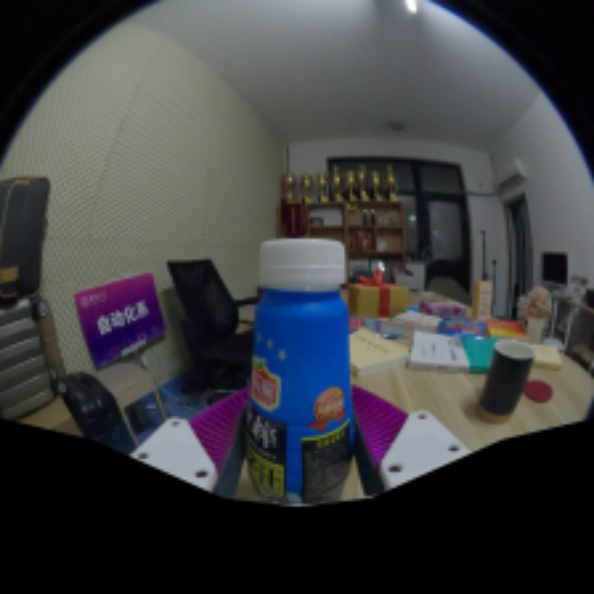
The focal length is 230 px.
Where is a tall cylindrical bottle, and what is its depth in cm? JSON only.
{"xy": [300, 372], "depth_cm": 8.5}
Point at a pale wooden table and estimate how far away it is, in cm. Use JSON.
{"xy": [425, 388], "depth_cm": 33.4}
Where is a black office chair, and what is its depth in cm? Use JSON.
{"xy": [202, 311], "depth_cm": 133.4}
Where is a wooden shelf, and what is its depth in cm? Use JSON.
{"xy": [348, 224], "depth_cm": 322.7}
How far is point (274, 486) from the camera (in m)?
0.09
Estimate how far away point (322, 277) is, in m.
0.09
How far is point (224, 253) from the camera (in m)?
2.13
